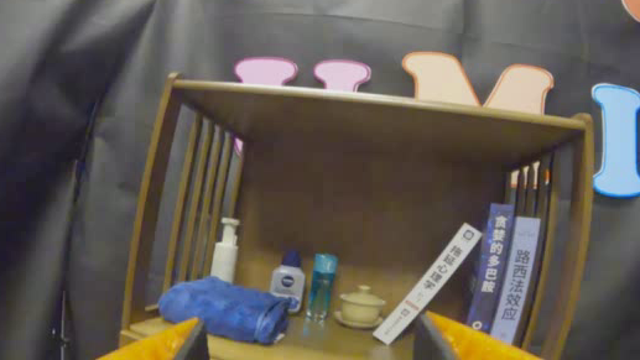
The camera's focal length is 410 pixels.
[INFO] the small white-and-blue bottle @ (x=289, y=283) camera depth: 28 in
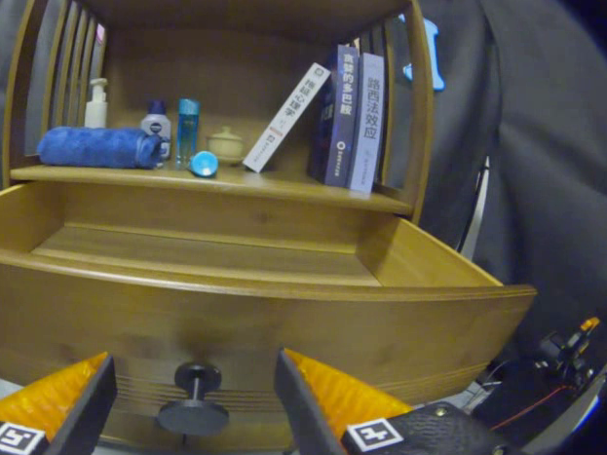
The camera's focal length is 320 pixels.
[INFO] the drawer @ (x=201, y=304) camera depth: 5 in
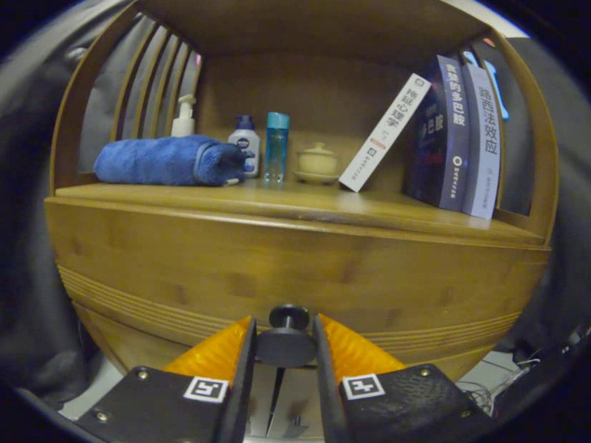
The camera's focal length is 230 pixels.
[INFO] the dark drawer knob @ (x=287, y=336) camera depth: 4 in
